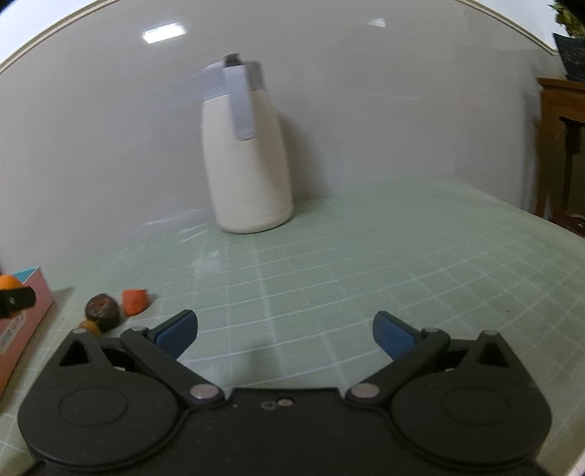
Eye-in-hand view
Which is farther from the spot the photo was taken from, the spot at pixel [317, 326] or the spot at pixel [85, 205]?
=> the spot at pixel [85, 205]
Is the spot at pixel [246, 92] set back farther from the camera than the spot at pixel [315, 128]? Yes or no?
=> no
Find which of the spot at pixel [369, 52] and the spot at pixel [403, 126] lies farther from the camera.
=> the spot at pixel [403, 126]
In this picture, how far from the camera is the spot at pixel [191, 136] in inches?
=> 17.8 inches
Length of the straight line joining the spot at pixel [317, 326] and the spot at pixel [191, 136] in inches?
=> 16.3 inches
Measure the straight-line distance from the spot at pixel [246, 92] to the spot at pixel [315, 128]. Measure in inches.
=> 8.8 inches
